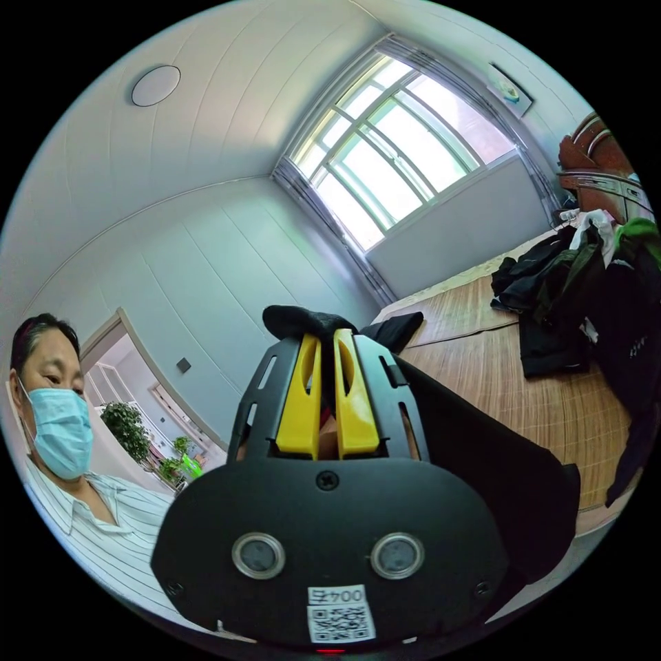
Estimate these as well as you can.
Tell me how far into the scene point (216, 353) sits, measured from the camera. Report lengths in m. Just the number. 1.77
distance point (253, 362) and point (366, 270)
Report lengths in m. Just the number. 2.06
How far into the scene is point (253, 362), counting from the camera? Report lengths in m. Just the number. 1.93
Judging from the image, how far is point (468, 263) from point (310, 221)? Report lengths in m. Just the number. 2.44
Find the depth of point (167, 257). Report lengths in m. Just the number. 1.65
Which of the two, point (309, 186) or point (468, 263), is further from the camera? point (309, 186)
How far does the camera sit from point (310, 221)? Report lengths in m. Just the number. 2.84
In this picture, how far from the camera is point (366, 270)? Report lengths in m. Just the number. 2.81
